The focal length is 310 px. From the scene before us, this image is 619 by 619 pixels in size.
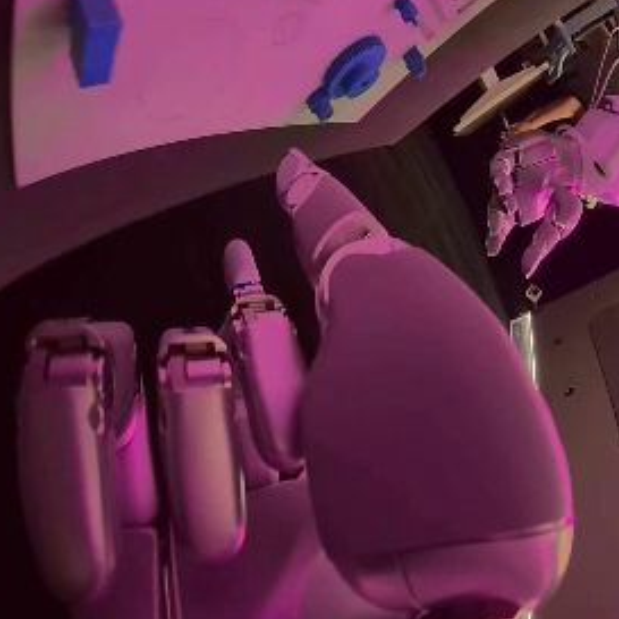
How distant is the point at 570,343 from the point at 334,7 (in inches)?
110.68

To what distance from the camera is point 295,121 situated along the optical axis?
0.282 metres

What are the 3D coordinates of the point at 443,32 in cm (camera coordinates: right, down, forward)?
(14.7, -24.7, 26.4)

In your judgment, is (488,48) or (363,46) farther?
(488,48)

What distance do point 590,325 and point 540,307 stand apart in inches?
24.71

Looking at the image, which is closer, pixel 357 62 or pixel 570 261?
pixel 357 62

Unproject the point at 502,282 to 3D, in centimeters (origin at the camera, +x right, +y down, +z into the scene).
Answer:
(184.1, -20.1, 255.1)

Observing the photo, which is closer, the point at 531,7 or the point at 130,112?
the point at 130,112

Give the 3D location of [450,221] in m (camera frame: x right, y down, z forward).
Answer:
(1.013, -0.511, 2.015)

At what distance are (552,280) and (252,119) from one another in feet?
10.534

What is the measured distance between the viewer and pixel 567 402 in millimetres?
1613

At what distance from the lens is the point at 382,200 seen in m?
1.176

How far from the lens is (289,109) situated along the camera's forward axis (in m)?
0.251

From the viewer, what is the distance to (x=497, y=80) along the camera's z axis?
1234 millimetres

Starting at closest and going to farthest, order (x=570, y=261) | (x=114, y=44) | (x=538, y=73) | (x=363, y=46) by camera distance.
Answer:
(x=114, y=44), (x=363, y=46), (x=538, y=73), (x=570, y=261)

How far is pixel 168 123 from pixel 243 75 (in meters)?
0.053

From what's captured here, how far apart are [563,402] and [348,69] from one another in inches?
93.03

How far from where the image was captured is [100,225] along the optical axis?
0.211m

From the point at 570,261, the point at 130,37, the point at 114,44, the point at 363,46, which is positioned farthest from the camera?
the point at 570,261

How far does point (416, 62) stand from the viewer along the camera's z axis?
26.9 cm

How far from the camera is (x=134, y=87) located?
12.2cm

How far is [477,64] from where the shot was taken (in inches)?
18.16

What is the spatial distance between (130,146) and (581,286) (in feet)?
11.372
